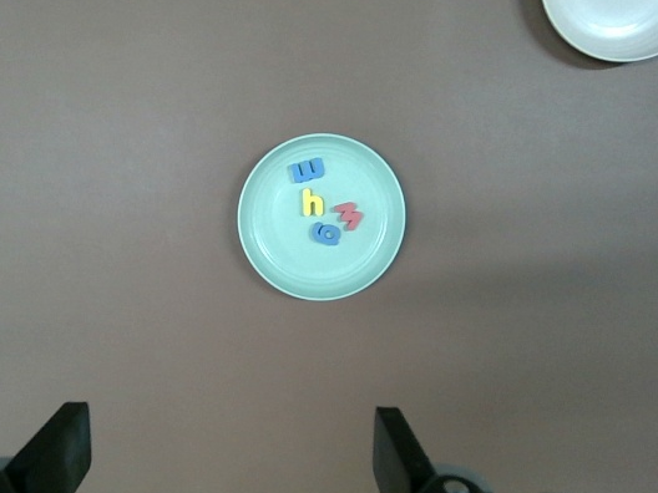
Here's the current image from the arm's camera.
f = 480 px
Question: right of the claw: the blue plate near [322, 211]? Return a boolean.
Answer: True

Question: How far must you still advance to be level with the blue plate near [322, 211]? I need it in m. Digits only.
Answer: 0.434

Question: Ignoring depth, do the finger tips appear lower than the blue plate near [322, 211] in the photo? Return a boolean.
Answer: True

